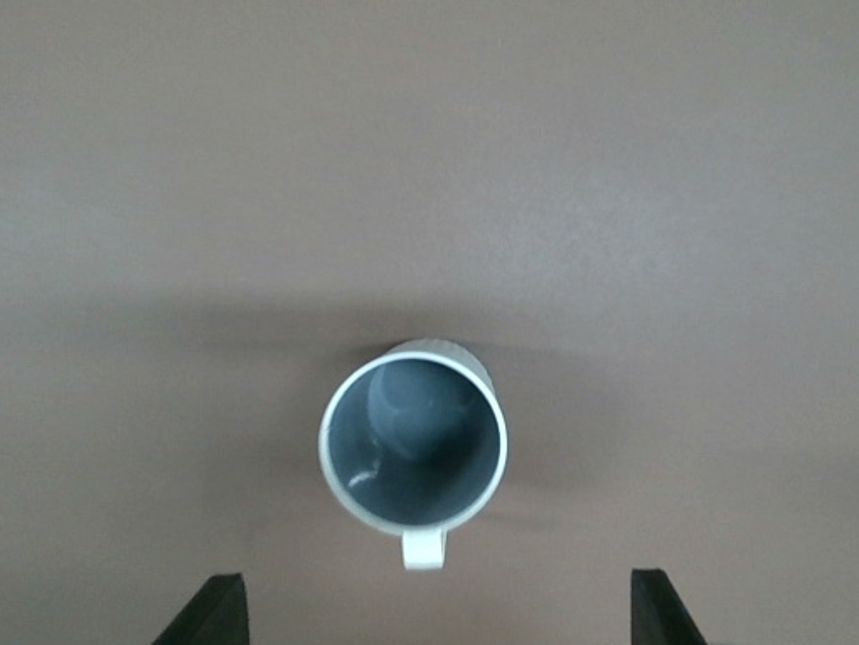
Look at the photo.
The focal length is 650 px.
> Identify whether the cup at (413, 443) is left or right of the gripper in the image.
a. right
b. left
b
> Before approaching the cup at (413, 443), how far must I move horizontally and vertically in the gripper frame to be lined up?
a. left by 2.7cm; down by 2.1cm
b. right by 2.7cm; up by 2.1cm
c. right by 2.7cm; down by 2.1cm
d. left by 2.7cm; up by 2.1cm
a
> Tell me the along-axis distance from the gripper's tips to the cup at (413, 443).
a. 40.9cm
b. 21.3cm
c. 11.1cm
b
